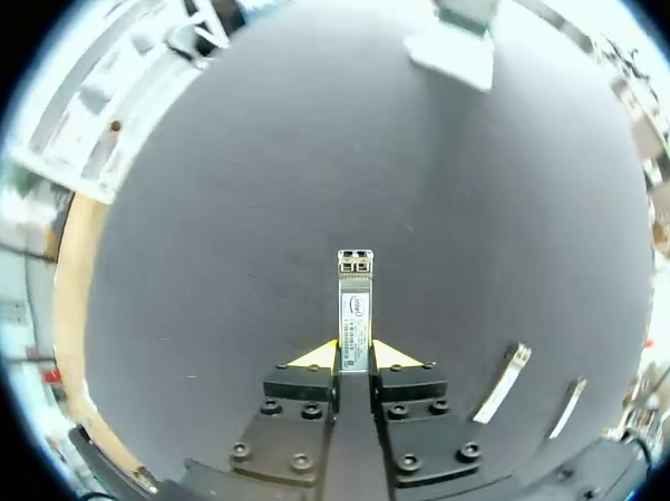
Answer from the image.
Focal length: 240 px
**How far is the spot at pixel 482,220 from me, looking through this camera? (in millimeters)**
123 millimeters.

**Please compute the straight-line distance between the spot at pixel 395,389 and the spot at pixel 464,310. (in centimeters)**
6.8 centimeters.

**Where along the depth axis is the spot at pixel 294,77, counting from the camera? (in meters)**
0.154 meters.

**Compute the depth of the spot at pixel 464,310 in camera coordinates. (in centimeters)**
11.6 centimeters.

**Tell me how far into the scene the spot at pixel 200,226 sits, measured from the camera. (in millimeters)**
139 millimeters.

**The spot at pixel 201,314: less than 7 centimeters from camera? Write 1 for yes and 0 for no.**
0

